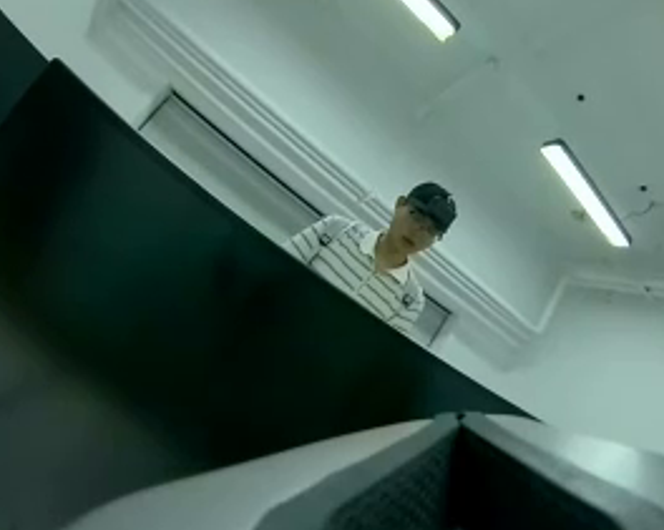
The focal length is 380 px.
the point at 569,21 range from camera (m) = 1.85
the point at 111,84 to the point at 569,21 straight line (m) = 3.60
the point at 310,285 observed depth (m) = 0.29
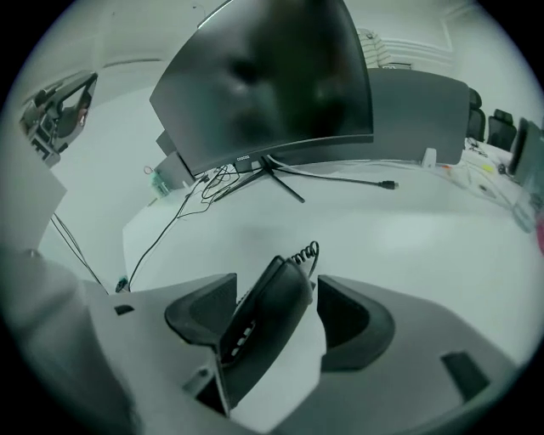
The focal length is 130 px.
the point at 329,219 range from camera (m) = 0.23
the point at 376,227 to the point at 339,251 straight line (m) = 0.08
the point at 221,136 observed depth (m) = 0.31
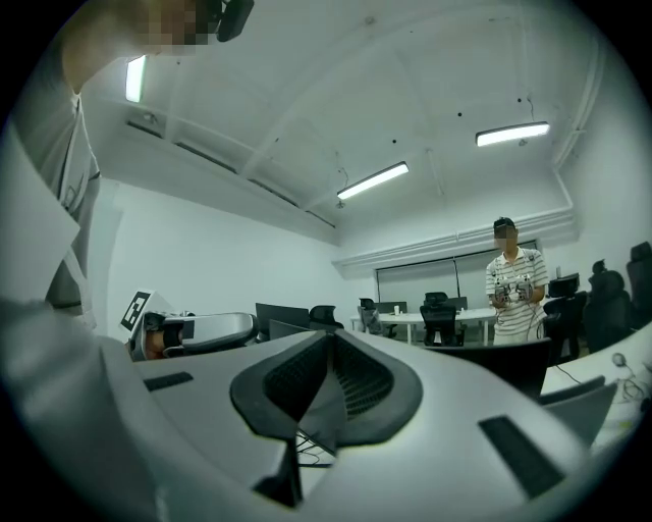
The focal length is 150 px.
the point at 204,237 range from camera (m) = 1.94
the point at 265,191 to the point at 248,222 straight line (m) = 0.84
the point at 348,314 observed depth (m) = 3.85
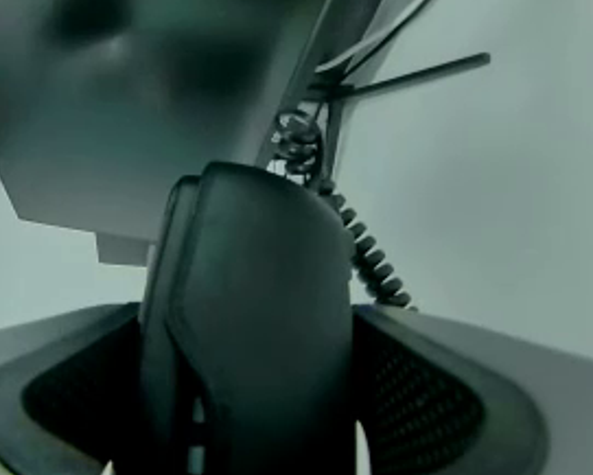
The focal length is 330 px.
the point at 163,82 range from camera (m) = 0.27
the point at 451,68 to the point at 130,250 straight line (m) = 1.22
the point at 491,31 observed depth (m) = 0.21
